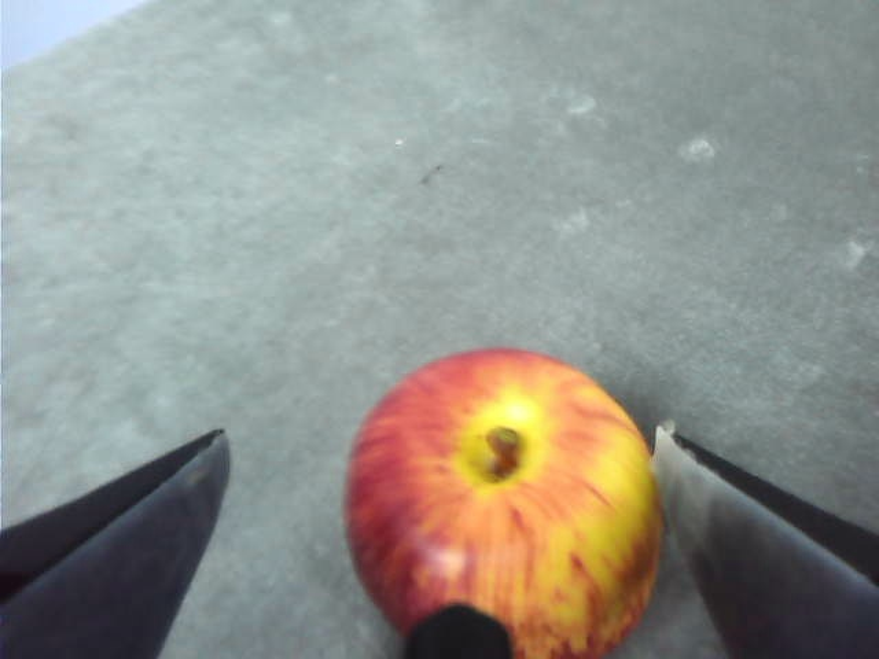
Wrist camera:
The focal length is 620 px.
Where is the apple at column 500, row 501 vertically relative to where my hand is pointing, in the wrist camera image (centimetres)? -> down by 0.1
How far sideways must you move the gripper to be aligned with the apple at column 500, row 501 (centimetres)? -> right by 1.0
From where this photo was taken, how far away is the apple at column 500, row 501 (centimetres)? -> 11.8
